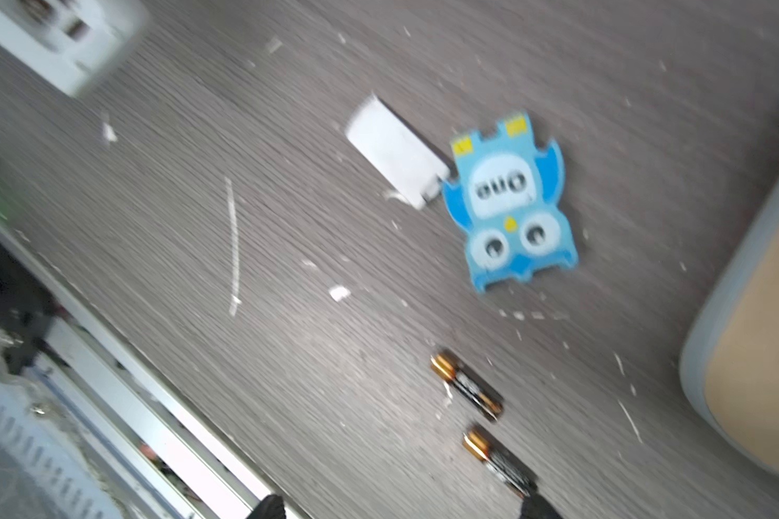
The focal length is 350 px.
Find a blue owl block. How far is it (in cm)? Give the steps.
Location: (509, 210)
Edges: (490, 135), (531, 276)
Size in pixels = sqrt((531 - 490)^2 + (276 - 135)^2) = 147 px
Real size: about 6.4 cm
Depth = focal length * real size / size in pixels = 350 * 6.4 / 147 = 15.2 cm
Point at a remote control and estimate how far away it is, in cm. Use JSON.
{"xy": [60, 35], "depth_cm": 13.7}
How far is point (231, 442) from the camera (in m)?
0.226
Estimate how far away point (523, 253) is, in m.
0.162
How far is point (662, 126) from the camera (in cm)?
16.3
